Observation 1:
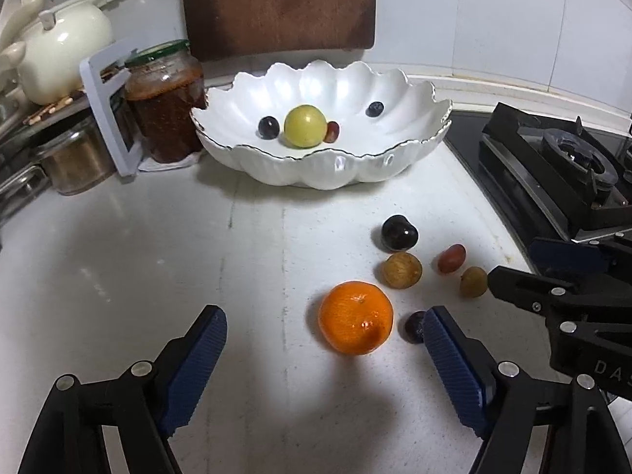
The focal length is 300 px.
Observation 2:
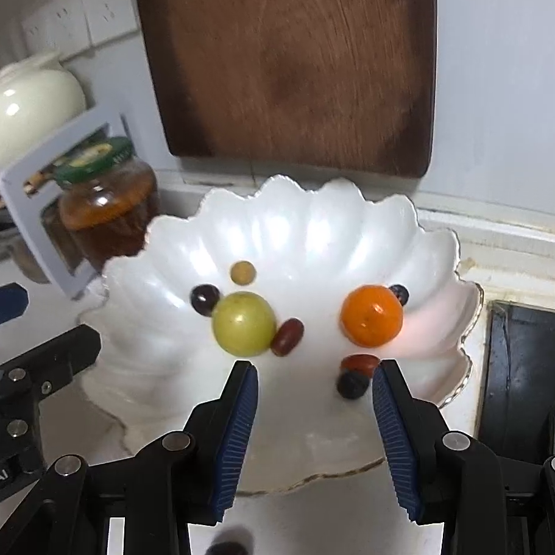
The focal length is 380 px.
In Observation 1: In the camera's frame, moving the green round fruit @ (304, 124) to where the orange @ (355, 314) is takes 38 mm right, 159 mm down and 146 mm back.
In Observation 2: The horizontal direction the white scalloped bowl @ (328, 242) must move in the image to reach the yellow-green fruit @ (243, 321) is left.
